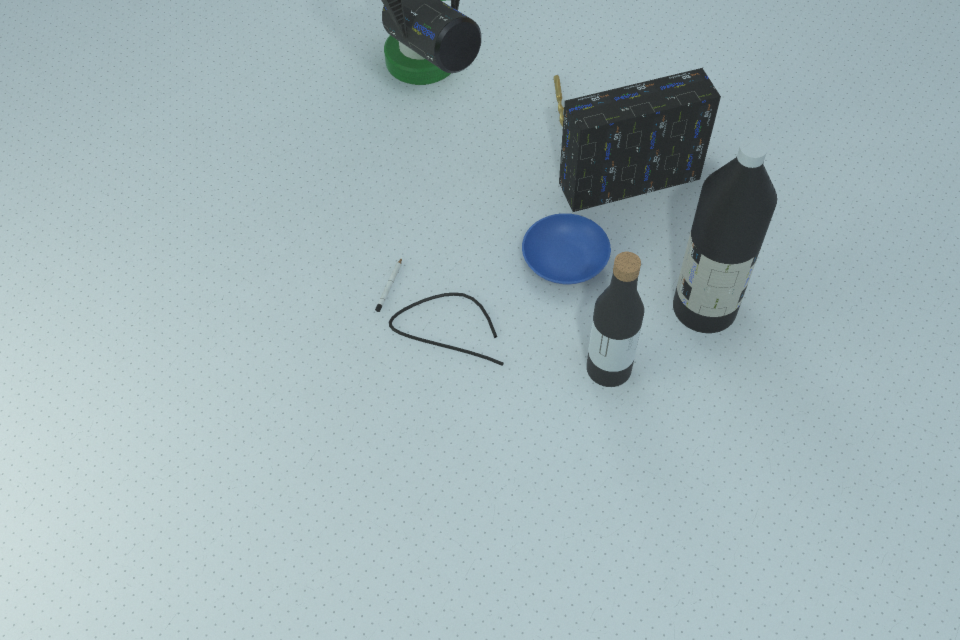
In this image, the depth of the point at (689, 322) is roughly 1.30 metres.
In this image, the depth of the can at (437, 33) is roughly 1.08 metres.
In this image, the depth of the bottle at (725, 240) is roughly 1.14 metres.
In this image, the depth of the pen at (388, 286) is roughly 1.35 metres.
In this image, the depth of the point at (494, 360) is roughly 1.28 metres.
In this image, the depth of the point at (649, 151) is roughly 1.37 metres.
